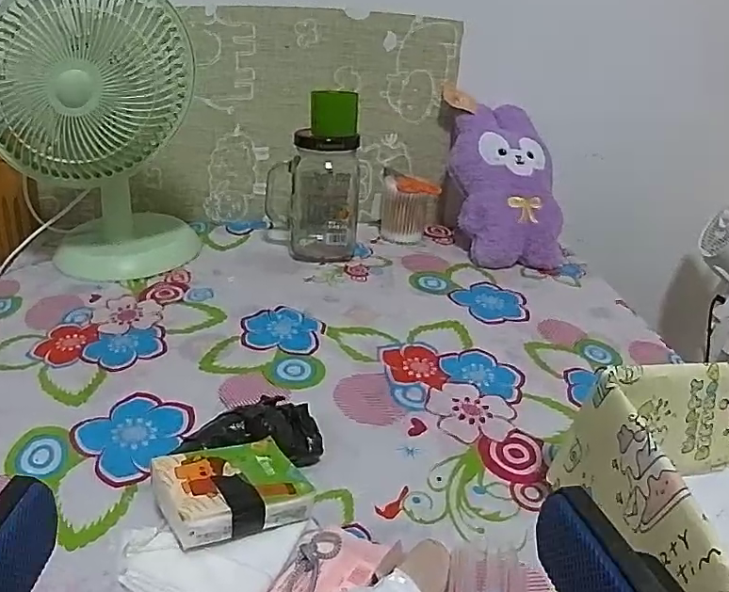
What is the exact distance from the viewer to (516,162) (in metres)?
0.676

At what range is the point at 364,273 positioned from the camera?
0.629 m

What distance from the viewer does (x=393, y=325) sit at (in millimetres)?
531

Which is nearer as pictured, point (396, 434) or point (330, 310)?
point (396, 434)

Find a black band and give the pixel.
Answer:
(232, 492)

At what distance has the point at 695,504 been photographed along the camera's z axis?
20.7 centimetres

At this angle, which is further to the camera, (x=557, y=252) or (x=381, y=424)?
(x=557, y=252)

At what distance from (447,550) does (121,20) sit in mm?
477

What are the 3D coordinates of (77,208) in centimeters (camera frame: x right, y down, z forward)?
(-38.3, -12.2, 70.9)

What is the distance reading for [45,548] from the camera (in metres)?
0.094

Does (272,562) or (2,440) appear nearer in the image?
(272,562)

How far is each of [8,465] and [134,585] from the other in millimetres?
145

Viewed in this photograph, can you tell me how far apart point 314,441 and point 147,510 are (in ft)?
0.364

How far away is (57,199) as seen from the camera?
0.698 meters

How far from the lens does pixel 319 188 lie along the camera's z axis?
614 millimetres

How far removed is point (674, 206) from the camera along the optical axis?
0.853 metres

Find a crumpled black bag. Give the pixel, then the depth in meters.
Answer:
(265, 431), 0.334 meters

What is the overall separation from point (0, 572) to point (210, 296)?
0.486 metres

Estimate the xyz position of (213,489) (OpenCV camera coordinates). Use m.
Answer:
(-0.071, 0.094, 0.262)
